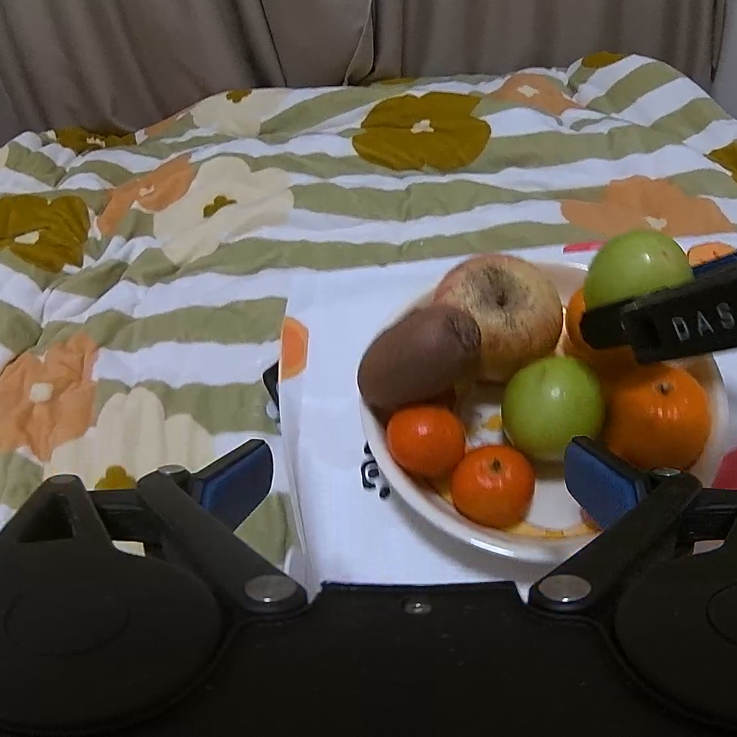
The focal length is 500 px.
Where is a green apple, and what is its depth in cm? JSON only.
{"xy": [554, 400], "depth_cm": 22.3}
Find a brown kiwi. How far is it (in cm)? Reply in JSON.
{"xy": [431, 349], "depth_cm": 21.5}
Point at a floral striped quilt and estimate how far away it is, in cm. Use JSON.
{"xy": [116, 304], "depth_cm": 67.2}
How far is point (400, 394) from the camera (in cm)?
22.5
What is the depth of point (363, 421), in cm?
24.1
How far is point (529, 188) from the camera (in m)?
0.778
